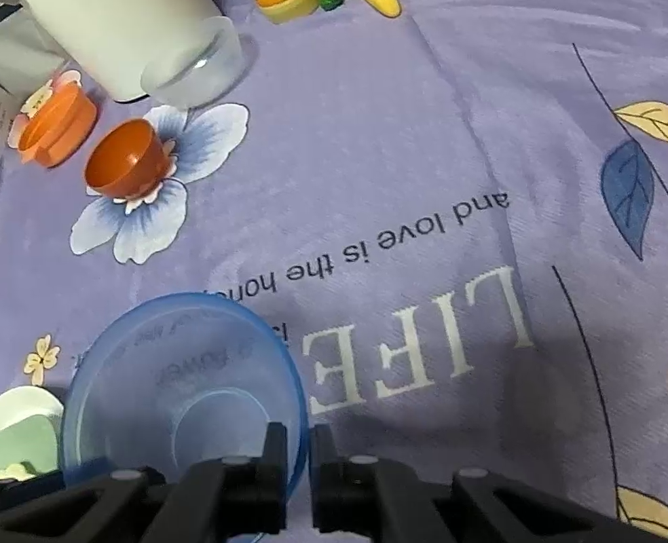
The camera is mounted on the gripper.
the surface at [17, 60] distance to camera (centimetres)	55.7
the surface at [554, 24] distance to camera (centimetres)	28.2
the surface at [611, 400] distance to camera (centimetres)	17.1
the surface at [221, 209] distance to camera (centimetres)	31.7
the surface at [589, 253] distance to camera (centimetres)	20.3
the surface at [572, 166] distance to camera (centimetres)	22.7
